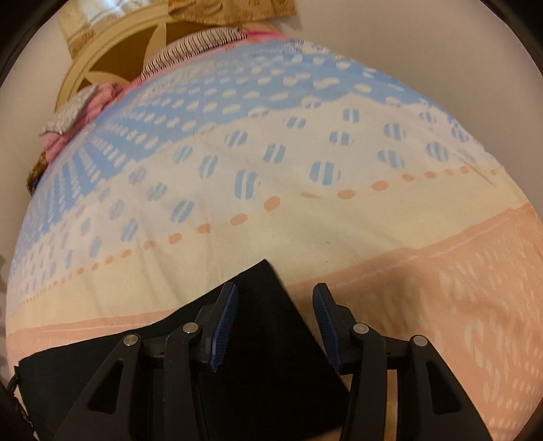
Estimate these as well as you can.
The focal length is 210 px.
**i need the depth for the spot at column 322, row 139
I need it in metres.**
0.199 metres

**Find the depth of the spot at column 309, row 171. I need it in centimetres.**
18.0 centimetres

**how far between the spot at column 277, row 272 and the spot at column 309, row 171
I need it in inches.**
3.8 inches

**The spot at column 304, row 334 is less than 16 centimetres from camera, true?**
yes

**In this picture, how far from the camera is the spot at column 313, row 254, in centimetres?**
14.2 centimetres

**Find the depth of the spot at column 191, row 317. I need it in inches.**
5.2 inches

